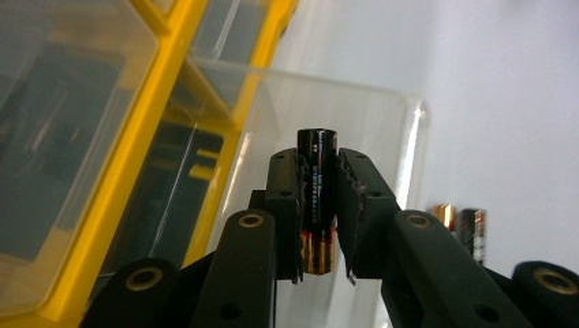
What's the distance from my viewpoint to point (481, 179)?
209mm

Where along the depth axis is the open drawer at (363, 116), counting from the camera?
153mm

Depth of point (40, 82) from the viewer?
87mm

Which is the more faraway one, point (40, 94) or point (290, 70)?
point (290, 70)

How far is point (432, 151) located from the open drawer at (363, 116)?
97mm

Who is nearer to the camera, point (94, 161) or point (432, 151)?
point (94, 161)

